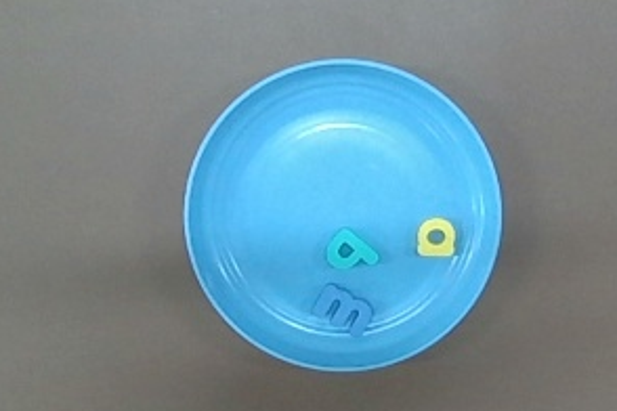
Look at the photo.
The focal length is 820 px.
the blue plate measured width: 19.8 cm
